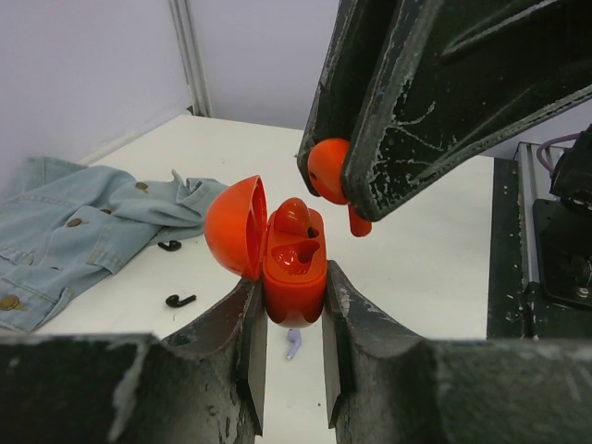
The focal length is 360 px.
- lens-to-spot at pixel [477, 141] distance (inches): 3.3
- greater camera distance (the spot at pixel [192, 169], the spot at pixel [245, 425]): spot at pixel [192, 169]
- the spot at pixel [142, 416] ↔ the spot at pixel [245, 425] distance (inches): 1.9
- range to the spot at pixel [144, 251] (inches): 18.6
- nearest pick (the spot at pixel [121, 194], the spot at pixel [390, 344]): spot at pixel [390, 344]
